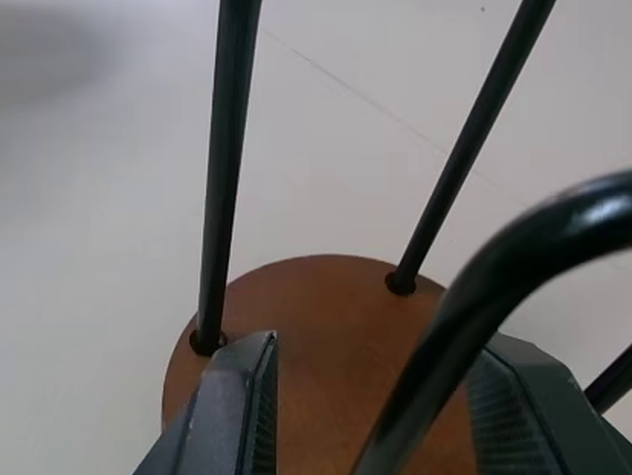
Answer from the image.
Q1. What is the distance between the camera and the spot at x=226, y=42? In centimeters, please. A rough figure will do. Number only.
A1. 9

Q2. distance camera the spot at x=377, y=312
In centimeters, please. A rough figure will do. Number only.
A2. 19

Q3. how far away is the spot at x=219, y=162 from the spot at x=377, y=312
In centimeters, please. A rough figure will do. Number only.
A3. 9

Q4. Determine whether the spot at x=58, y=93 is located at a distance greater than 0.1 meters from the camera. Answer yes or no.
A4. yes

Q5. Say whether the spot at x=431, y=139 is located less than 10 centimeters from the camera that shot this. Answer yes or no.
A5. no

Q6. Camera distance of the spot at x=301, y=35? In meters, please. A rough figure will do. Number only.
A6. 0.31

